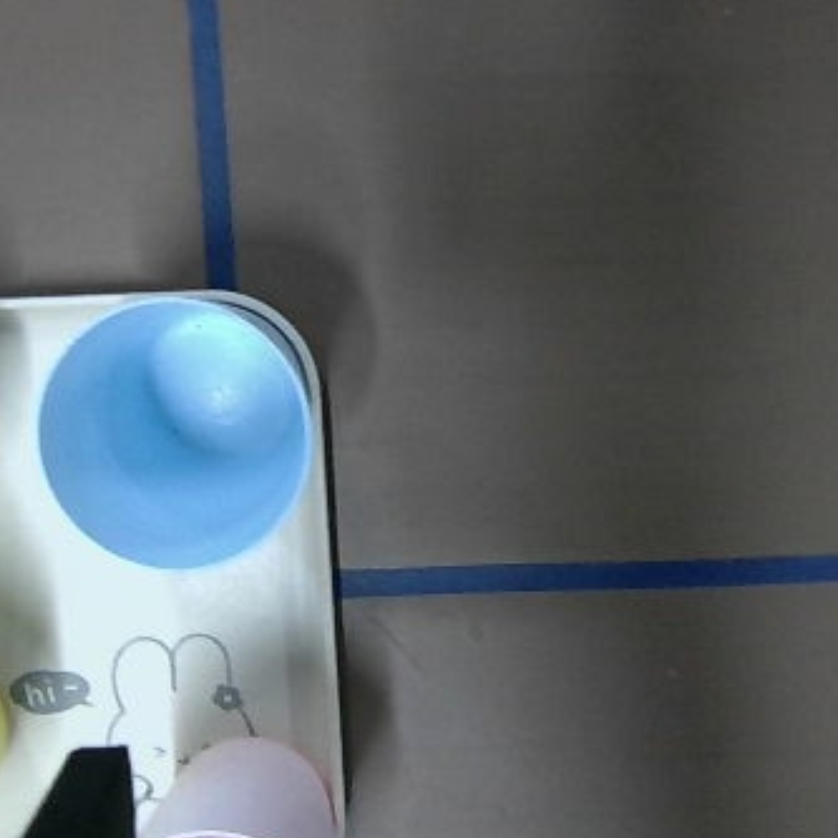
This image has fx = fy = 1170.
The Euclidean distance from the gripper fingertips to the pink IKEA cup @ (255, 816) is nine inches.
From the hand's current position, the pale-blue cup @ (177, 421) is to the left.
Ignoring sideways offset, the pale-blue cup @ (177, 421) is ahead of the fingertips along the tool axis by ten inches.
